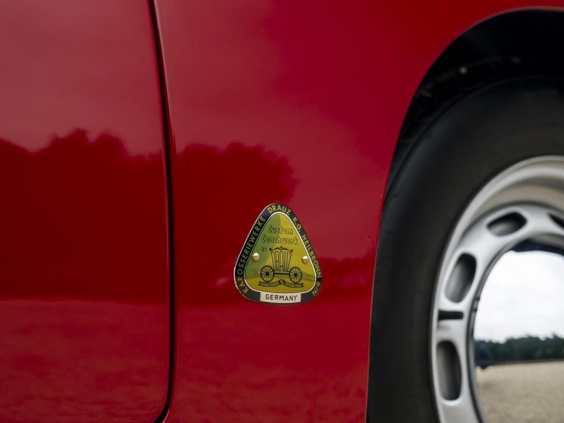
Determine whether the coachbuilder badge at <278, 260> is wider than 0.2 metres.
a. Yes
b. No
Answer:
b. No
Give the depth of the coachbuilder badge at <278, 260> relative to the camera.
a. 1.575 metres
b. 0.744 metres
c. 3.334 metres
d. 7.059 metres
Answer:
b. 0.744 metres
